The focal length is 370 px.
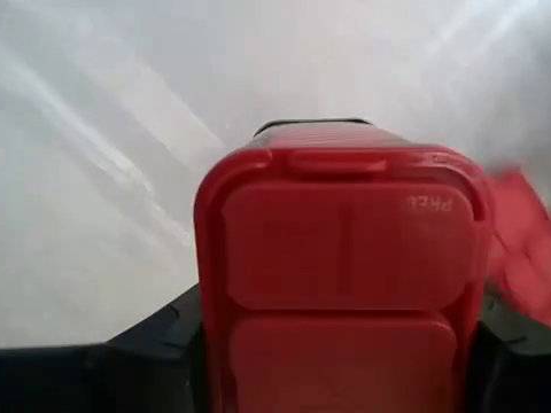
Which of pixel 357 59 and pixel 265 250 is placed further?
pixel 357 59

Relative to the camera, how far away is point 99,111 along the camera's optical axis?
0.269 metres

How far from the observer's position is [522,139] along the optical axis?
0.318m

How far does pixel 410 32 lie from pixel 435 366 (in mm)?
296

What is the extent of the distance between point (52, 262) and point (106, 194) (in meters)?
0.063

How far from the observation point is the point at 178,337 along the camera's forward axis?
0.062 m

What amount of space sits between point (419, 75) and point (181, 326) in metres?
0.298

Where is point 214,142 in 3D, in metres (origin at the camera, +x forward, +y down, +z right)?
(0.283, -0.048, -0.046)

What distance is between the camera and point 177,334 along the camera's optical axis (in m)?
0.063

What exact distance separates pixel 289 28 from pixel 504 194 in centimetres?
19.1

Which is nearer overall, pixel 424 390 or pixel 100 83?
pixel 424 390

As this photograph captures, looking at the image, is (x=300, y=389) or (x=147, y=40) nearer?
(x=300, y=389)

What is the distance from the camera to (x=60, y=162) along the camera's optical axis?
269 millimetres

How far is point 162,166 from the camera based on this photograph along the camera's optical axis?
0.279m

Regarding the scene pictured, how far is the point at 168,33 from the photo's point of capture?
270 millimetres

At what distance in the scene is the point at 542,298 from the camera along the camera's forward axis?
0.240 meters

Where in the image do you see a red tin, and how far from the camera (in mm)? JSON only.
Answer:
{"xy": [341, 270], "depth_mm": 61}

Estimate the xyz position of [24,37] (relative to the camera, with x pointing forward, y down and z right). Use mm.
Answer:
(257, -115, -171)
